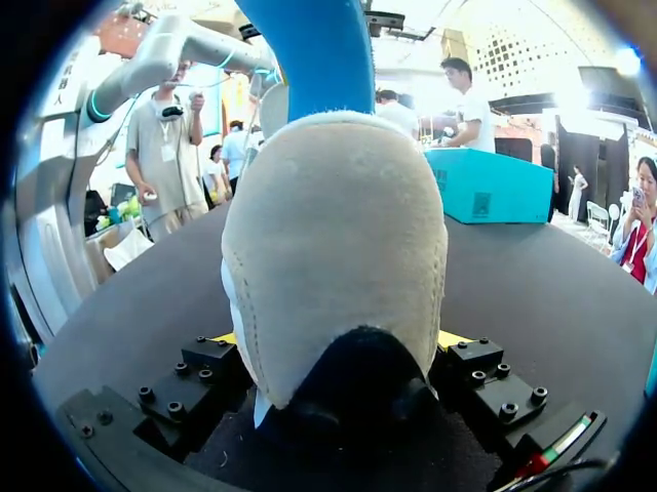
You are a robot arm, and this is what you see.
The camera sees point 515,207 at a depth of 34.3 cm.
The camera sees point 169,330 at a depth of 13.2 cm.
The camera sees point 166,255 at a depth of 28.1 cm.
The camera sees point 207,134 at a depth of 115.1 cm.
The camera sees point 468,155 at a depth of 30.5 cm.
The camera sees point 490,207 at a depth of 34.0 cm.
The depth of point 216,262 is 25.0 cm.
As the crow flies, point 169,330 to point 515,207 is 57.8 cm.
